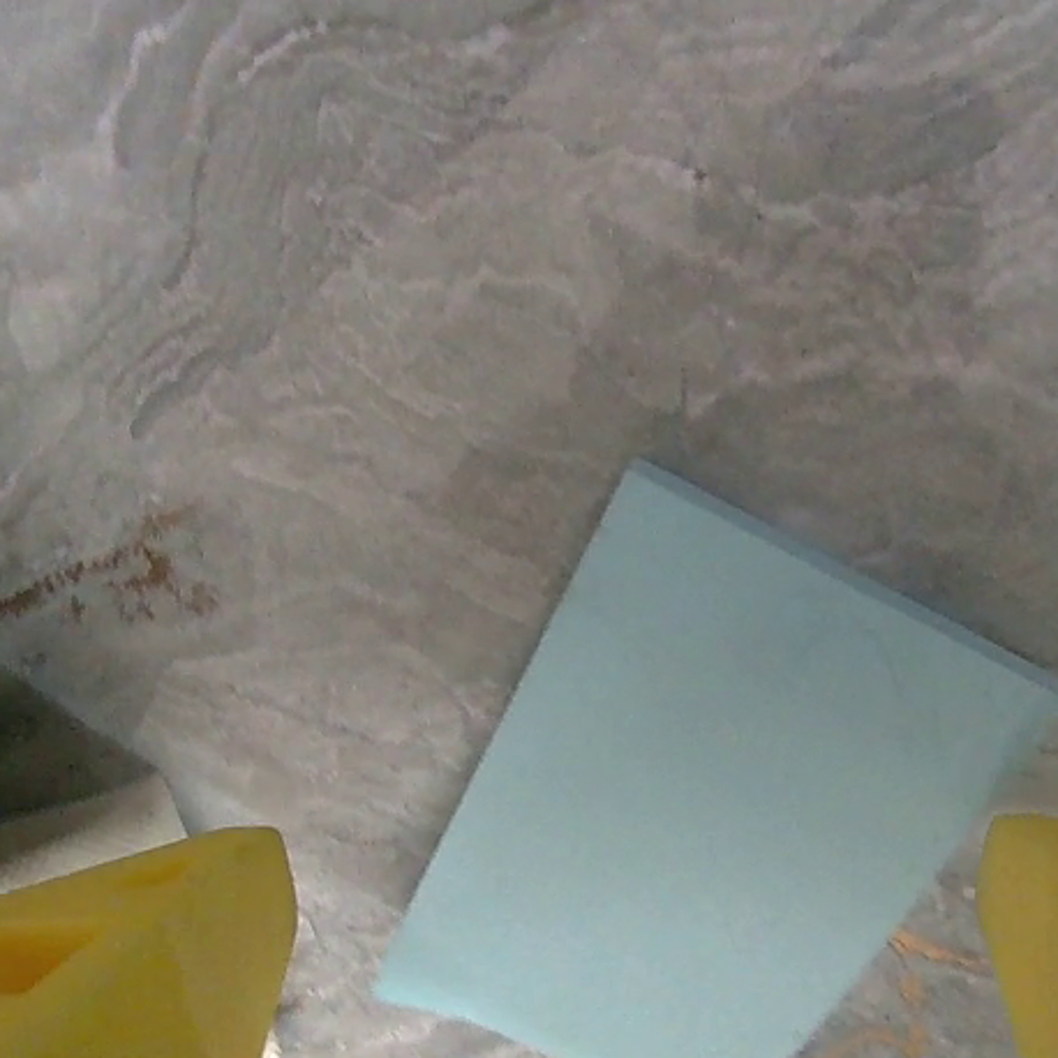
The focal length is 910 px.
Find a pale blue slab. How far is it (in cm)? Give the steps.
Pixel: (749, 744)
Endpoints: (503, 724), (895, 926)
Apparent size = sqrt((895 - 503)^2 + (926 - 724)^2) = 441 px
Actual size ≈ 5.1 cm
Depth = focal length * actual size / apparent size = 910 * 5.1 / 441 = 10.5 cm
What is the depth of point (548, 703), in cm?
10.3
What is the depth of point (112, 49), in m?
0.095
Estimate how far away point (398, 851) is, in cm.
12.1
